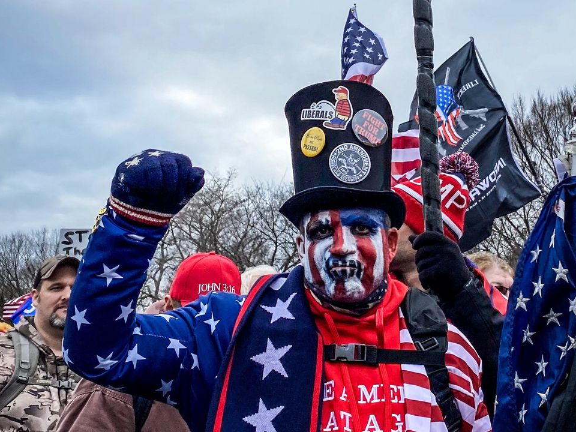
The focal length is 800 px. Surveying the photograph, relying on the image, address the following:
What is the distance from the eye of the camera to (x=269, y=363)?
2544 mm

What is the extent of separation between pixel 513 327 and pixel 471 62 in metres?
6.52

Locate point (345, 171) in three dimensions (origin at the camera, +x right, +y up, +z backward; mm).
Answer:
(202, 154, -2790)

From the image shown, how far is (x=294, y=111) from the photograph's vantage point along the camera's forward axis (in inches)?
114

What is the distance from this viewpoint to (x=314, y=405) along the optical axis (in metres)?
2.48

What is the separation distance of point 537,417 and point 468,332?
0.62 metres

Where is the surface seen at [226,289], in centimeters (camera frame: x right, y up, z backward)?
(-34, -41, -444)

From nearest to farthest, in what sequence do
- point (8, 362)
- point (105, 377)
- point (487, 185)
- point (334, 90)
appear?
point (105, 377) → point (334, 90) → point (8, 362) → point (487, 185)

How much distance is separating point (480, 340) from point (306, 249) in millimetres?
869

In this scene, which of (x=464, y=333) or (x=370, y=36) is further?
(x=370, y=36)

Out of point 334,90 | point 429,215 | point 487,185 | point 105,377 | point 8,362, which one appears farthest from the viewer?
point 487,185

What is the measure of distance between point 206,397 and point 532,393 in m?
1.08

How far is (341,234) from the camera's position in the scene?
9.05 ft

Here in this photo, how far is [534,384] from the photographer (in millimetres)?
2654

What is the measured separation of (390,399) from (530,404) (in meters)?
0.48

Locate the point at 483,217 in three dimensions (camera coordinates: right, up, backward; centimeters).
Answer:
(169, -1, -689)

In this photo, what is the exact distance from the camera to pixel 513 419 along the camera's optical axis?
2.65 meters

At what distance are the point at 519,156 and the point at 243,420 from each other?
2407 cm

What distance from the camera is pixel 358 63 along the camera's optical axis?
4895mm

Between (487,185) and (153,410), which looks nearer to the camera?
(153,410)

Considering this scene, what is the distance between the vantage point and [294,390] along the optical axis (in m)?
2.50

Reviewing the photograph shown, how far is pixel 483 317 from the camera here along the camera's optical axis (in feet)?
10.4

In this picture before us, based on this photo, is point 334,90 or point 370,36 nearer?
point 334,90
